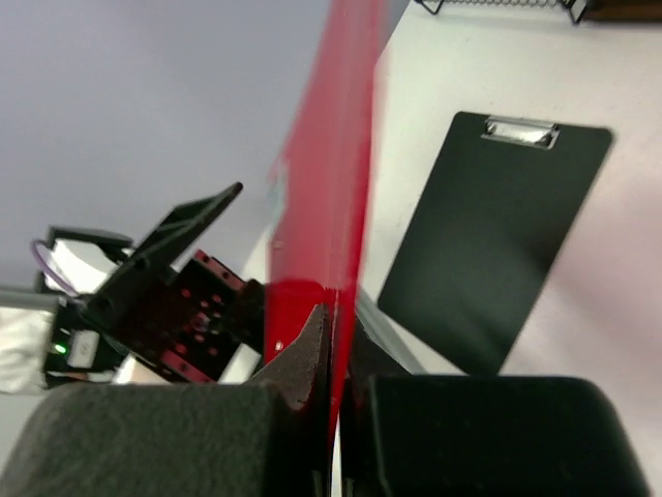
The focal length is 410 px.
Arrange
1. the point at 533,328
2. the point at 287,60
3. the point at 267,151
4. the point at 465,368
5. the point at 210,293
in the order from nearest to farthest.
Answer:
the point at 210,293, the point at 533,328, the point at 465,368, the point at 287,60, the point at 267,151

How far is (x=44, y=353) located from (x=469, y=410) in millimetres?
345

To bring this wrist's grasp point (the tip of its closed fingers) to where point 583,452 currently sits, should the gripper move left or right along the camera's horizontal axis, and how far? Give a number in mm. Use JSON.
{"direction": "right", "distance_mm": 21}

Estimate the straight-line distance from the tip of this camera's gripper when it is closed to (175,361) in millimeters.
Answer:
176

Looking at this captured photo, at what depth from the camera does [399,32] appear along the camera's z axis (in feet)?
2.298

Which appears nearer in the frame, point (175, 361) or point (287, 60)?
point (175, 361)

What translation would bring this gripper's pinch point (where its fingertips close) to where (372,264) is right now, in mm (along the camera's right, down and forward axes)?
(60, -3, 494)

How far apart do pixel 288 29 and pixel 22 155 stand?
0.464 metres

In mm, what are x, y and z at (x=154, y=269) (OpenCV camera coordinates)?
(-118, 12, 263)

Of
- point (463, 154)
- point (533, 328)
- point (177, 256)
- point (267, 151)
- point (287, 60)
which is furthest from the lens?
point (267, 151)

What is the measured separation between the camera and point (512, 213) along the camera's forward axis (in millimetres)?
480

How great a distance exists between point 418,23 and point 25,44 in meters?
0.577

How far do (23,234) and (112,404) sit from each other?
83.0 cm

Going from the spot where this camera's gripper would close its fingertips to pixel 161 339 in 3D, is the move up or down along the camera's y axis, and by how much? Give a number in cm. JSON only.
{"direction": "down", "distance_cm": 3.6}

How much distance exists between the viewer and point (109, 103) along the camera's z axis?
0.627 m

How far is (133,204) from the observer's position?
29.16 inches

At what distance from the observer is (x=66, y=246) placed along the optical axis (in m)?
0.502

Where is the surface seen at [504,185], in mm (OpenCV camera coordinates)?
(205, -80, 494)

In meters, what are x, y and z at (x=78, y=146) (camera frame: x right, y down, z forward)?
(-0.413, -0.168, 0.644)

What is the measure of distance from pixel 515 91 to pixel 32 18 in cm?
63.6

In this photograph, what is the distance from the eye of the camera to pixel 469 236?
51.9 centimetres

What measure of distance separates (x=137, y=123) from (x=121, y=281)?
19.87 inches

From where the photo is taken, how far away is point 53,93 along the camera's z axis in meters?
0.589

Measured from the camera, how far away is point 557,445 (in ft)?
0.102

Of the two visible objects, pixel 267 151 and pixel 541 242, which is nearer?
pixel 541 242

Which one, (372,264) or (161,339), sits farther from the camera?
(372,264)

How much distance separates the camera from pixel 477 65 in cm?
55.9
